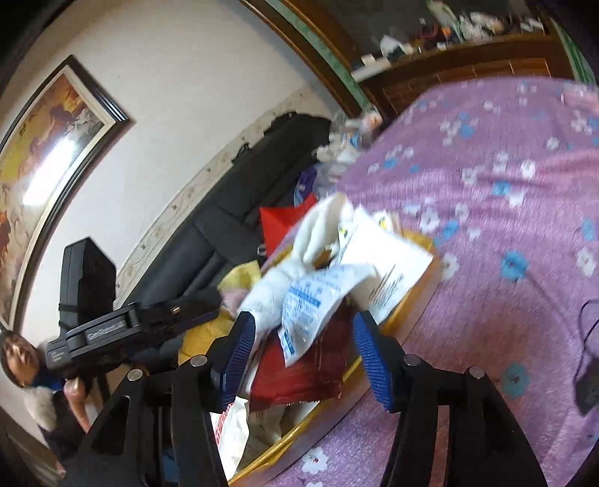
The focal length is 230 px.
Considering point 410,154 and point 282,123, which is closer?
point 410,154

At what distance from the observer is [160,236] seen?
43.90 inches

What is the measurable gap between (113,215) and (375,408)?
1.402 meters

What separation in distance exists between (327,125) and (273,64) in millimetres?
660

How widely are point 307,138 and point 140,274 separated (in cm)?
122.1

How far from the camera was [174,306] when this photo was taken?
0.139 metres

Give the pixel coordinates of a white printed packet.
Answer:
(306, 303)

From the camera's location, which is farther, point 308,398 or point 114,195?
point 114,195

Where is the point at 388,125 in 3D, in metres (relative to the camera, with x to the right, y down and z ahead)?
(0.459, -0.674, 1.020)

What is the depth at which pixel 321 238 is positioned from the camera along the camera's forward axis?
0.603ft

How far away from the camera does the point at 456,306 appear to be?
137mm

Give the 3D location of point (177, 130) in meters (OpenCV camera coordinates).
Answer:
(-0.706, -0.703, 1.049)

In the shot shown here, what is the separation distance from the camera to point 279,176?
45.48 inches

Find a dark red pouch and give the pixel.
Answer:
(299, 370)

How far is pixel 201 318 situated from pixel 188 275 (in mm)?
1010

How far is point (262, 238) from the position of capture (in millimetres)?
1114

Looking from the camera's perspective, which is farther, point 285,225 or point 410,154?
point 285,225

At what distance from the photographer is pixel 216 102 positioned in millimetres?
1119

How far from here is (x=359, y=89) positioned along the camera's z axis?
1.056 metres
